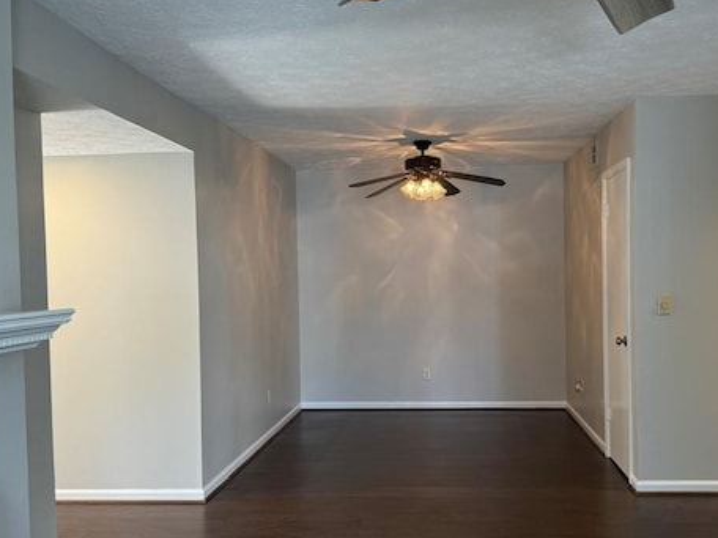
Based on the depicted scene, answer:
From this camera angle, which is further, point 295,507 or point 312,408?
point 312,408

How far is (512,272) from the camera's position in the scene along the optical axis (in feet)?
20.4

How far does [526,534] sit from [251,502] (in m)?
1.67

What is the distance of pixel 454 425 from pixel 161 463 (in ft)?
8.82

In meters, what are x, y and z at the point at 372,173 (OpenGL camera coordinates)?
(0.14, 0.93, -6.29)

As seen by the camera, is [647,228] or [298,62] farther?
[647,228]

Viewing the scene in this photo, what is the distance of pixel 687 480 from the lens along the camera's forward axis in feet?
12.1

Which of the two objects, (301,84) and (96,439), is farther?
(96,439)

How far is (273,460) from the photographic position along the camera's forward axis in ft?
15.7

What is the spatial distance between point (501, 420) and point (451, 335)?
3.24ft

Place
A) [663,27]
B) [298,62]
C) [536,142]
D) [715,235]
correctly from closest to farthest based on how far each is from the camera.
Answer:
[663,27], [298,62], [715,235], [536,142]

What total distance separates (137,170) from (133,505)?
203cm

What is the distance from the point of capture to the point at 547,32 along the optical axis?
8.62 ft

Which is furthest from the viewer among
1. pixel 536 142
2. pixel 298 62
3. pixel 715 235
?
pixel 536 142

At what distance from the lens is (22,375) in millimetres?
2228

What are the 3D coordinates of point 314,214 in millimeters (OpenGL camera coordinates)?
(-443, 546, -6508)

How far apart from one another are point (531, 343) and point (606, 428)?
1.78m

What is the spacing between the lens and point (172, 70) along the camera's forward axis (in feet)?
10.5

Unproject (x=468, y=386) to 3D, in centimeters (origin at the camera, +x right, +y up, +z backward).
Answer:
(111, -118, -630)

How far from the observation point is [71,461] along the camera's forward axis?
4036 mm

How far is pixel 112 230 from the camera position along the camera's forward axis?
3.98 meters

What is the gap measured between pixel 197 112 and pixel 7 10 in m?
1.77

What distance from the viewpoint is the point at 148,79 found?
11.0 feet
